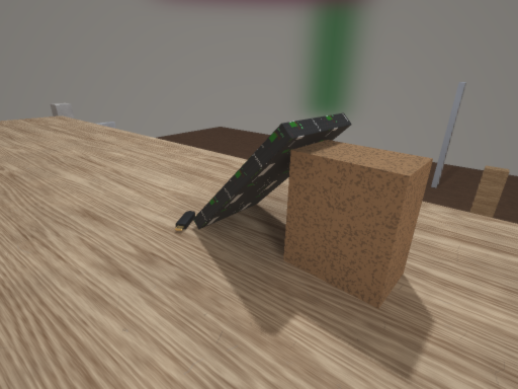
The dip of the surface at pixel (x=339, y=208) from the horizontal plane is 90°.
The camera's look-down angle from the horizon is 23°.
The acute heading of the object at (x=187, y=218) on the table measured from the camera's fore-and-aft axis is 7°.
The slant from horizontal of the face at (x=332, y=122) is 45°.
